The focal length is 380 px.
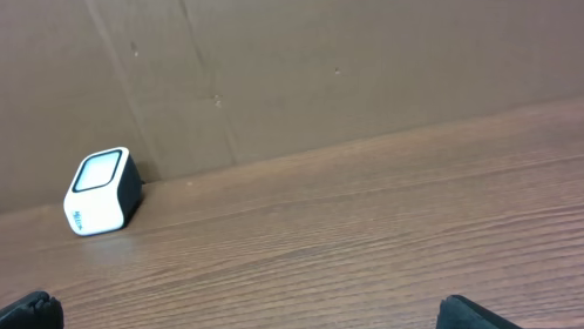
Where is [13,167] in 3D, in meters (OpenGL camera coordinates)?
(-0.550, -0.005, -0.700)

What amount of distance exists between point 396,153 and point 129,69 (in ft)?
1.425

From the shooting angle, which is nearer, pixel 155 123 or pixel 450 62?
pixel 450 62

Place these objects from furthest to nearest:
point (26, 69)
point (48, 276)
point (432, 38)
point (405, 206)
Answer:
1. point (26, 69)
2. point (432, 38)
3. point (48, 276)
4. point (405, 206)

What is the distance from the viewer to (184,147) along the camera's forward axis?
2.139 feet

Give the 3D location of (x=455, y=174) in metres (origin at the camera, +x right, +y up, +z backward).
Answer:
(0.193, -0.012, -0.468)

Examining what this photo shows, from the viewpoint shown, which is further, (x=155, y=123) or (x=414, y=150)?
(x=155, y=123)

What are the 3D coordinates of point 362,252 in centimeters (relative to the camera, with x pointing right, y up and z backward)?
(6.9, -8.6, -38.2)

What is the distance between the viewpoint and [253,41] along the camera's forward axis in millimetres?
567

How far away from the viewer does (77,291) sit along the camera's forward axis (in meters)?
0.428

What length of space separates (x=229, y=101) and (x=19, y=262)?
401mm

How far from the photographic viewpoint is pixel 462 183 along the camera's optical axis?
44.9cm

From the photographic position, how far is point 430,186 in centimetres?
45.9

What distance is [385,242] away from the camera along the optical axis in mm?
387

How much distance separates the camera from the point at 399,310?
0.310 m

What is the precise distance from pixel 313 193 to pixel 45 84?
0.497 m

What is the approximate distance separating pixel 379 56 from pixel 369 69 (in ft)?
0.072

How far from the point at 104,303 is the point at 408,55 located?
0.513 m

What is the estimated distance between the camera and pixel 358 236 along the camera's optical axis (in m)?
0.406

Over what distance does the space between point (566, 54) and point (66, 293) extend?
0.727 m

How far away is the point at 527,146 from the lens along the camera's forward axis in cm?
48.7

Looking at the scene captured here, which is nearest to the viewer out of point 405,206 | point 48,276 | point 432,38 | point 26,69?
point 405,206

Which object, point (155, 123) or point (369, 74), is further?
point (155, 123)
